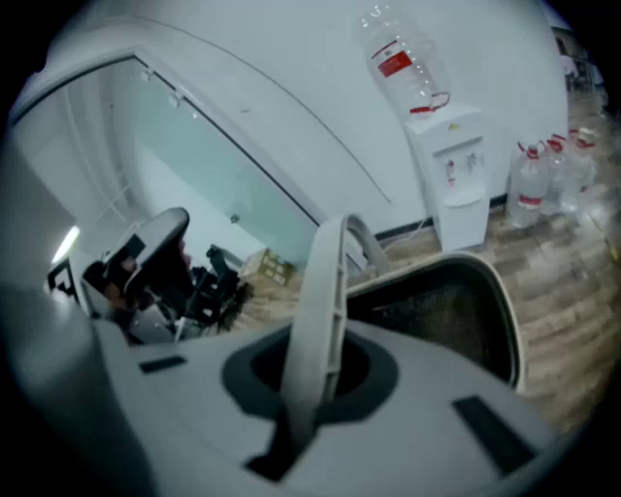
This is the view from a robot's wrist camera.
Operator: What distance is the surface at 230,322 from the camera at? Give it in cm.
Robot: approximately 215.2 centimeters
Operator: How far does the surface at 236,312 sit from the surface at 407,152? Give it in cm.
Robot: approximately 296.4 centimeters
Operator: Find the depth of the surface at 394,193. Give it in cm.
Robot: approximately 84.8 centimeters
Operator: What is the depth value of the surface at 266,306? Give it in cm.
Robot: approximately 183.2 centimeters
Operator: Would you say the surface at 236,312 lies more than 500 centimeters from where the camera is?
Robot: no
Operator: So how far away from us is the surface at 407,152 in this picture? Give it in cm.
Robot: approximately 63.8 centimeters
